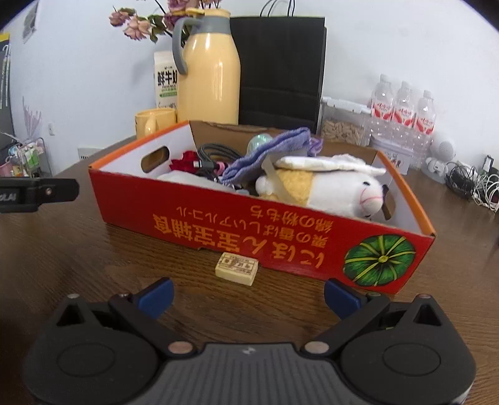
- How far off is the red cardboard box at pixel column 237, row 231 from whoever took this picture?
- Approximately 18.3 centimeters
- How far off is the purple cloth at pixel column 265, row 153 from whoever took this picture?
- Approximately 19.3 centimeters
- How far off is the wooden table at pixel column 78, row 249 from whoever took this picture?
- Approximately 20.1 centimeters
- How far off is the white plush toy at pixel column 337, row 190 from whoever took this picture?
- Approximately 18.4 centimeters
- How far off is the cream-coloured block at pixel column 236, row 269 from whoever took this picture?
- Approximately 18.5 centimeters
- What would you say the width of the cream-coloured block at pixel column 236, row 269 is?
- Approximately 3.3 centimeters
